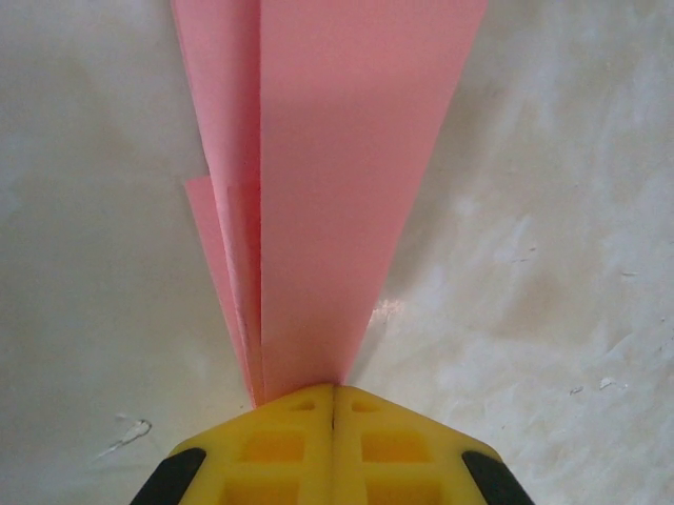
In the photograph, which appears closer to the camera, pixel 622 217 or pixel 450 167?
pixel 450 167

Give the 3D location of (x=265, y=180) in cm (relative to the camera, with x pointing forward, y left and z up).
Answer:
(7.4, 1.1, 1.3)

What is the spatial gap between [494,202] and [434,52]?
0.04 m

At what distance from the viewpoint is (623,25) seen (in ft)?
0.37

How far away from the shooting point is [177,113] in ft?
0.23

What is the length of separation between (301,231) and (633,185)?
0.11 m

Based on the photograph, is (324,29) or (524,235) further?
(524,235)

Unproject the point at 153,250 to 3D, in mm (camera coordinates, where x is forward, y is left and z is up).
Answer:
(72, 31, 1)

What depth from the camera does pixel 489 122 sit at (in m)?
0.10

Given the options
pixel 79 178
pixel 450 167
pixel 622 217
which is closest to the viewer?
pixel 79 178

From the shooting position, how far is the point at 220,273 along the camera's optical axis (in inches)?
3.04

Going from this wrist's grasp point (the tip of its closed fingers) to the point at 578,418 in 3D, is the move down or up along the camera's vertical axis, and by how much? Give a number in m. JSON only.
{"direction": "down", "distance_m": 0.023}

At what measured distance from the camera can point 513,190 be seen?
0.11 metres

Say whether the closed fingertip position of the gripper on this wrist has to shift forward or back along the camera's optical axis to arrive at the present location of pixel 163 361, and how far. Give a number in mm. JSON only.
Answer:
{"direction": "back", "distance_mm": 17}

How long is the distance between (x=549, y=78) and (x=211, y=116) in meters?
0.09

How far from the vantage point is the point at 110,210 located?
0.07 metres

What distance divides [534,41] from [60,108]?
10.2cm

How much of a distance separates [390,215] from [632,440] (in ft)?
0.52

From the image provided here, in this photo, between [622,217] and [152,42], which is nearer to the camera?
[152,42]

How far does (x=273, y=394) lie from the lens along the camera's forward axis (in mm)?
86

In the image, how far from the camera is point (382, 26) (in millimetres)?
71

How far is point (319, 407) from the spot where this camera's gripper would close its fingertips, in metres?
0.02

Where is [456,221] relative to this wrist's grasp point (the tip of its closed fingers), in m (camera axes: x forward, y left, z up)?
(0.007, -0.030, 0.043)

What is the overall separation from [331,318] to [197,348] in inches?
1.08

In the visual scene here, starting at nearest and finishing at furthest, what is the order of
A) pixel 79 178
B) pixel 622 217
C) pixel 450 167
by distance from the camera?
pixel 79 178
pixel 450 167
pixel 622 217

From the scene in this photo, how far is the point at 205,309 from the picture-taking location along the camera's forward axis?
0.256 ft

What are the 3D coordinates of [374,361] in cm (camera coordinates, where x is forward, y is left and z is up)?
(9.9, -1.1, -2.5)
